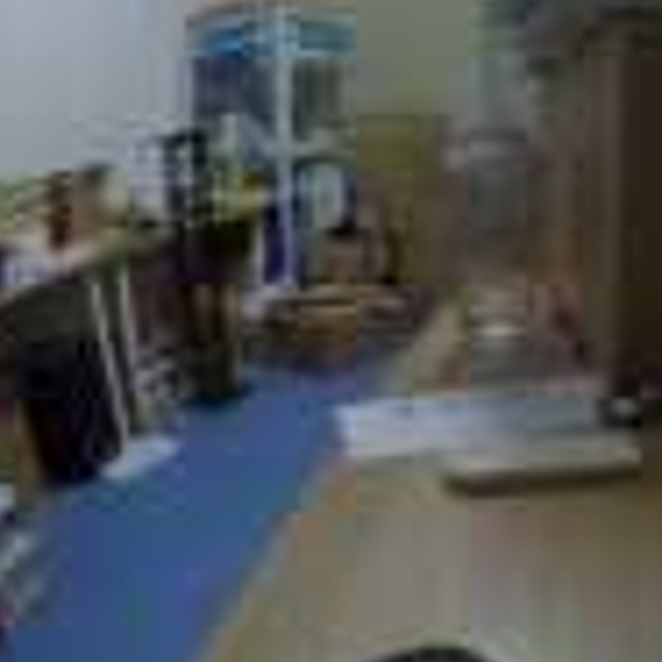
What's the depth to the point at [24, 131]? Give it in centimeters. Roughly is fine. Don't use digits.
Answer: two hundred thirty-four centimetres
quick check: the point at [145, 281] or the point at [537, 60] closer to cam?
Answer: the point at [537, 60]
Is the camera more than 80 centimetres away from the point at [24, 281]?
Answer: yes
Need depth of the point at [380, 174] from the camera. Give it in centimeters. Roughly is fine. Don't use digits.
Answer: three hundred twenty-eight centimetres
